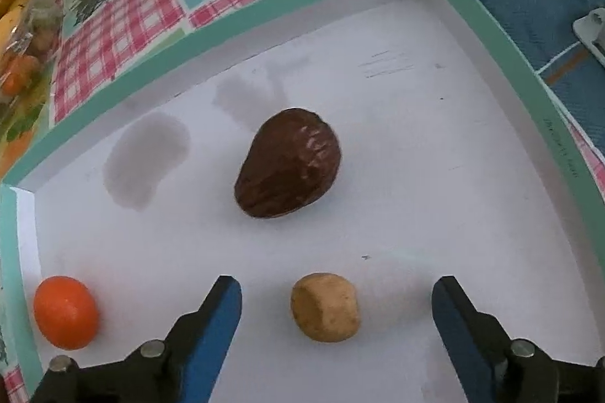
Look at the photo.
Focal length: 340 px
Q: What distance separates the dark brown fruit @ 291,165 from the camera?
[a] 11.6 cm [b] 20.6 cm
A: [a] 11.6 cm
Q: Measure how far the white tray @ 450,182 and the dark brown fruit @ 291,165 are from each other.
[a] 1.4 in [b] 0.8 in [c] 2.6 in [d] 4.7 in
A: [c] 2.6 in
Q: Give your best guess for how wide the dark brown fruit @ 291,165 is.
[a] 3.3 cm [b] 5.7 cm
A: [a] 3.3 cm
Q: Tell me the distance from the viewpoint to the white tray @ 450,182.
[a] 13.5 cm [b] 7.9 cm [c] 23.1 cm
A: [a] 13.5 cm
